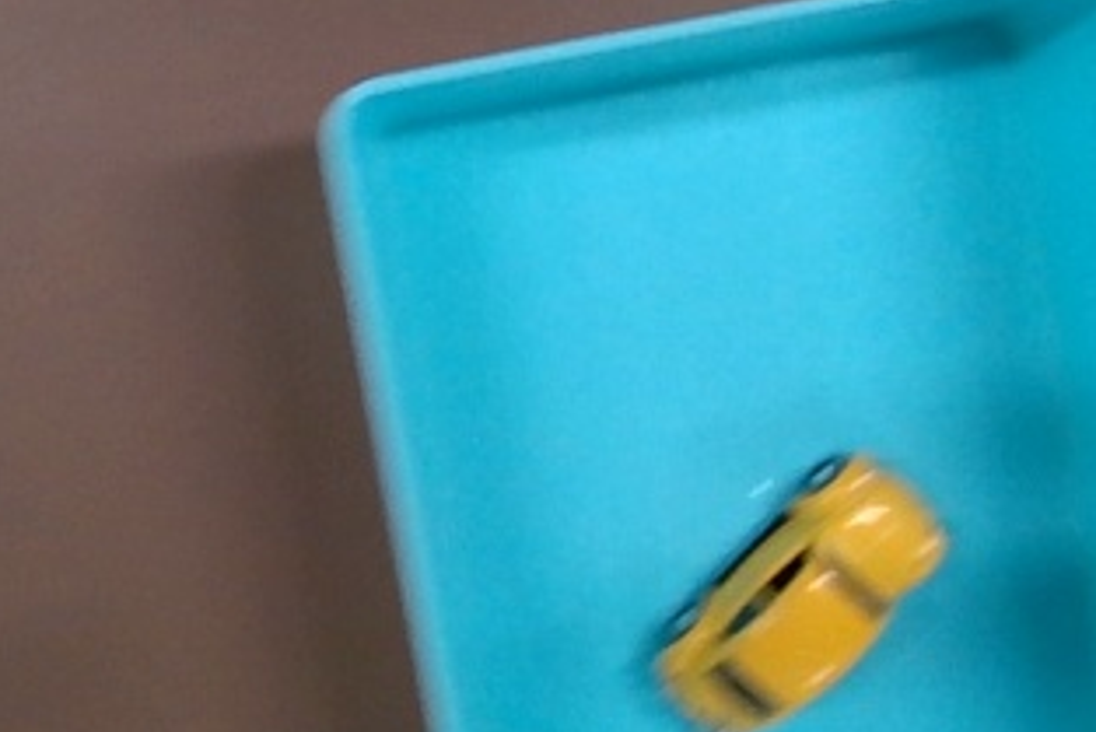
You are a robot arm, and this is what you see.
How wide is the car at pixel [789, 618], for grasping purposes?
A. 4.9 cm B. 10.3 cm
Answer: A. 4.9 cm
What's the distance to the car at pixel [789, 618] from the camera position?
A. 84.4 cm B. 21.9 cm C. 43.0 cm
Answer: C. 43.0 cm
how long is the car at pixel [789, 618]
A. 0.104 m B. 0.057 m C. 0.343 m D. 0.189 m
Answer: A. 0.104 m
